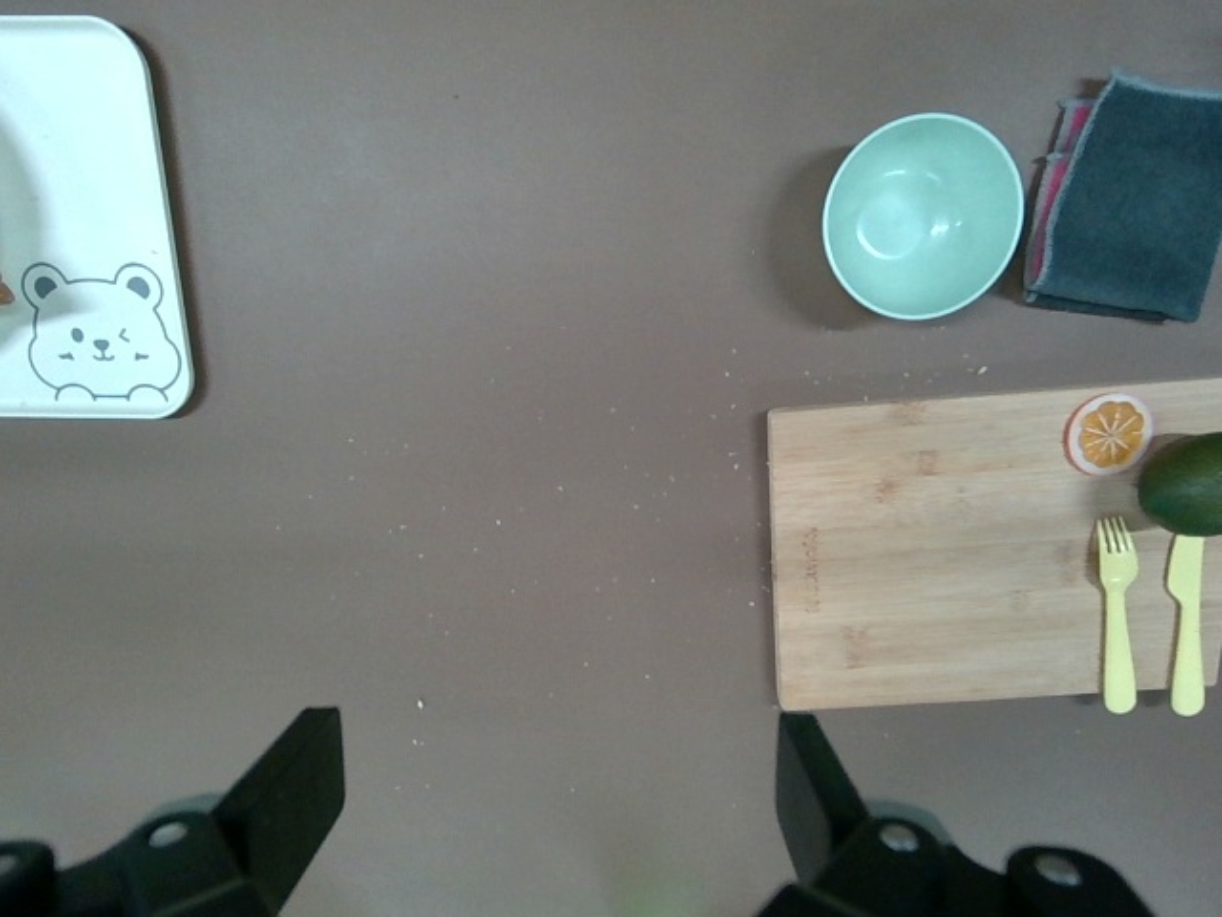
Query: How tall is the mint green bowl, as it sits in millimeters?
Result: It stands 54 millimeters high.
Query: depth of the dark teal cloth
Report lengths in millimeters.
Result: The dark teal cloth sits about 473 millimeters away.
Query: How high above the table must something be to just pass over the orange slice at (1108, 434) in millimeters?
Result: It reaches 19 millimeters.
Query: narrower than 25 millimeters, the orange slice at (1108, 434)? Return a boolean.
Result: false
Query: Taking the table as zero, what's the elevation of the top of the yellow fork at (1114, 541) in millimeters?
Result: It reaches 26 millimeters.
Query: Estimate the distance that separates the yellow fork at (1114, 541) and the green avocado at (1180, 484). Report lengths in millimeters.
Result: They're about 66 millimeters apart.
